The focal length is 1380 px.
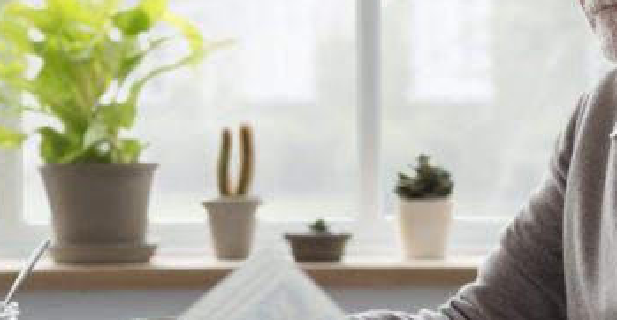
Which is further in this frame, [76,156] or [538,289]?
[76,156]

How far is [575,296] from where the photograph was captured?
1577mm

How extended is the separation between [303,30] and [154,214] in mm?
494

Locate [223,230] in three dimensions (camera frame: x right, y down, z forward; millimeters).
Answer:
(-163, 136, 2666)

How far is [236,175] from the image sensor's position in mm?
2744

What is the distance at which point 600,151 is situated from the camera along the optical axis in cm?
162

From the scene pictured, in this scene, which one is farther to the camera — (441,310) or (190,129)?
(190,129)

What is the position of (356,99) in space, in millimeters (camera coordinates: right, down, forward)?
(100, -125, 2864)

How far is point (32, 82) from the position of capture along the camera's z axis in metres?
2.61

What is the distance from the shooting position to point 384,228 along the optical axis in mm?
2857

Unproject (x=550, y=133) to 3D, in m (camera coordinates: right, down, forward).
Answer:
(0.50, -0.06, 2.85)

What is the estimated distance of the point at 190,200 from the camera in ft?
9.46

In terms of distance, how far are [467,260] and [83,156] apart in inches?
29.9

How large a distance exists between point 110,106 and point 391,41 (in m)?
0.61

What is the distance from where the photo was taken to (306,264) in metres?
2.62

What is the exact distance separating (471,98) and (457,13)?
0.18 meters

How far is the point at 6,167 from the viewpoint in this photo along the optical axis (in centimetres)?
286

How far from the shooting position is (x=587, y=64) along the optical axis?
285 cm

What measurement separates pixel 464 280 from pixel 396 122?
461 millimetres

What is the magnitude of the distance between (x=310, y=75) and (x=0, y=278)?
0.76 m

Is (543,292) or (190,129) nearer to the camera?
(543,292)
